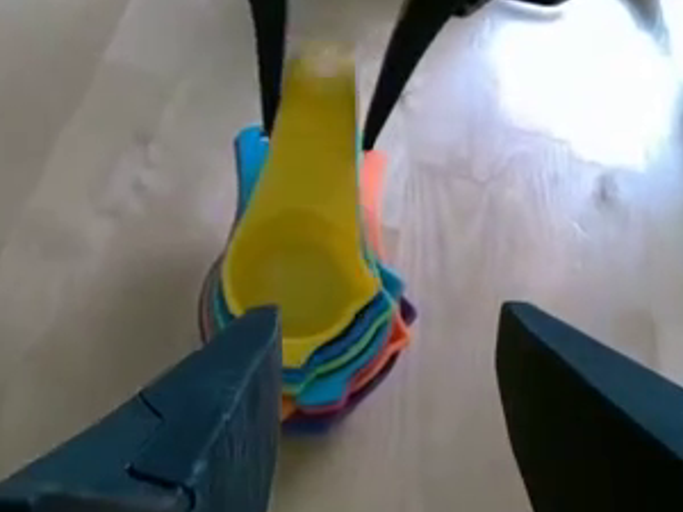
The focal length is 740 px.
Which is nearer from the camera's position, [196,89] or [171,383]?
[171,383]

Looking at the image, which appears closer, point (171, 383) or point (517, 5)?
point (171, 383)

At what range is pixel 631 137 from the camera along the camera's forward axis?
17.82 inches

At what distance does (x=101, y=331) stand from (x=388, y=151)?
0.603 feet

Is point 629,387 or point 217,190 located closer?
point 629,387

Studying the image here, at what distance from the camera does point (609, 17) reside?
50.6 centimetres

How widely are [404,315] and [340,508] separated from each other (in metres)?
0.086

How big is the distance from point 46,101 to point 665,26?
1.349ft

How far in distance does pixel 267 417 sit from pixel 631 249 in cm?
36.1

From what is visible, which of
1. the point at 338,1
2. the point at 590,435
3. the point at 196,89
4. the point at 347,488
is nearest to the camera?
the point at 590,435

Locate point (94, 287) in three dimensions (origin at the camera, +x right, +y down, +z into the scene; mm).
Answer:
(-117, 15, 349)

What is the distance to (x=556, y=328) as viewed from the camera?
0.318 feet

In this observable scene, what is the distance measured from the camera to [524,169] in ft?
1.400

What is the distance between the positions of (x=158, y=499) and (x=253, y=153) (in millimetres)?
277

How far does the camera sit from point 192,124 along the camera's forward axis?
0.405m

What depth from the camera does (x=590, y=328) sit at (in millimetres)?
382

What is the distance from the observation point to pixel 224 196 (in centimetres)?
38.6

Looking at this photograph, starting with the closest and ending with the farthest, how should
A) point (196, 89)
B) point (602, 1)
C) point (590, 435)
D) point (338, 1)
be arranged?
point (590, 435), point (196, 89), point (338, 1), point (602, 1)

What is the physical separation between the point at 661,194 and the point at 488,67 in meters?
0.130

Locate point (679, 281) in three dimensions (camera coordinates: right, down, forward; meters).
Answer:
(0.184, 0.013, 0.405)

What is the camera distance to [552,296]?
0.387m

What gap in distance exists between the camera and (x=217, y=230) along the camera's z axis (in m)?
0.375

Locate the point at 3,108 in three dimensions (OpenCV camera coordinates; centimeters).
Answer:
(-18.3, -8.0, 39.0)
